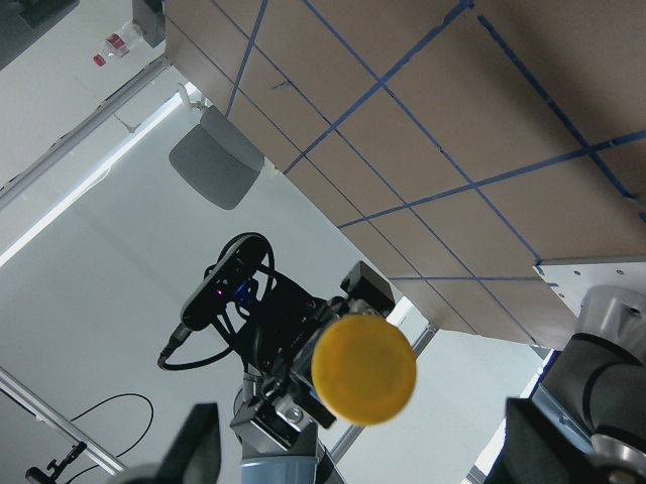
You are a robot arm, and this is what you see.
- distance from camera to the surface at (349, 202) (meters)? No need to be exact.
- approx. 1.27 m
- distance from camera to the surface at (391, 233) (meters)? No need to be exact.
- approx. 1.24 m
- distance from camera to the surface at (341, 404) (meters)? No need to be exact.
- approx. 0.20 m
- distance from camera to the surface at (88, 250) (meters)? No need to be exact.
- approx. 2.30 m
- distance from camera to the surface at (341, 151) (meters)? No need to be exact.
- approx. 1.07 m
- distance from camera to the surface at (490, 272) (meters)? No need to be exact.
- approx. 1.03 m
